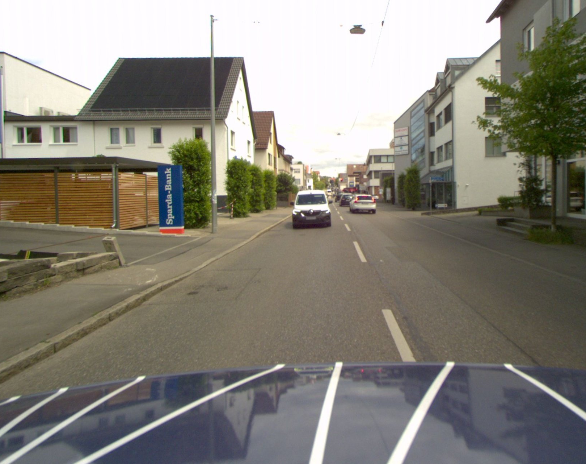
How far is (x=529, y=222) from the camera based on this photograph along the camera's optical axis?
1134 cm

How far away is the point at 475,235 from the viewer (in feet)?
39.0

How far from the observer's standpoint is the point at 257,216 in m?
22.7

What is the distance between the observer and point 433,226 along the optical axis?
1549 centimetres

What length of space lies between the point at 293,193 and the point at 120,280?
33005 millimetres

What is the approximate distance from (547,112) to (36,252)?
48.3ft

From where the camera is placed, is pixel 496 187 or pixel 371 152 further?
pixel 371 152

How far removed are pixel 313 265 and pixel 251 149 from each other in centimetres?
2618

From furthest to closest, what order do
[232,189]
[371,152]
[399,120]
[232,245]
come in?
[371,152]
[399,120]
[232,189]
[232,245]

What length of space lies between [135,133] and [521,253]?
25.6 meters

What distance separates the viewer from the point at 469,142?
24.3 meters

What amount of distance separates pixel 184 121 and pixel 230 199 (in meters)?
8.25

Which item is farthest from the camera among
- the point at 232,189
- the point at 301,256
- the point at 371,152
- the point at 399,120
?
the point at 371,152

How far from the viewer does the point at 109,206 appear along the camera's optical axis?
12798 millimetres

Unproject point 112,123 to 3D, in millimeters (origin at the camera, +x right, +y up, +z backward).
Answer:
(-12840, 8016, -25443)

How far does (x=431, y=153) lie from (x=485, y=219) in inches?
732

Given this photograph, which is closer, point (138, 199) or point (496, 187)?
point (138, 199)

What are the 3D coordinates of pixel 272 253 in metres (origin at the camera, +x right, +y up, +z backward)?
(-0.50, -0.59, -9.85)

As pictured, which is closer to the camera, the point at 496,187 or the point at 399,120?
the point at 496,187

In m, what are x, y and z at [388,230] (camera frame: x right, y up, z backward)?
(4.46, 0.09, -14.58)

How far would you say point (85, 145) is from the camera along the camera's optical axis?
84.6 feet

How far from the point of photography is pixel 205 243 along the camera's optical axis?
11.7 m

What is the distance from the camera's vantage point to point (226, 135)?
80.6 feet
